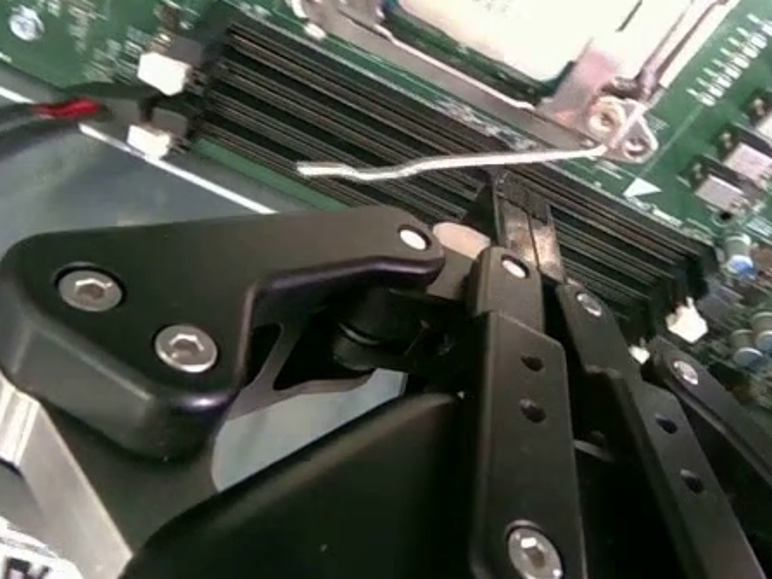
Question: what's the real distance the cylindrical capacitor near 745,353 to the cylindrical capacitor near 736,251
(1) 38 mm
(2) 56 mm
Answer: 1

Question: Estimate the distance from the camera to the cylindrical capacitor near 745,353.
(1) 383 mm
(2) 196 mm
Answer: 2

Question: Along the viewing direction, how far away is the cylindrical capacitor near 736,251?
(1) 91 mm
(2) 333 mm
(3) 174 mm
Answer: 3

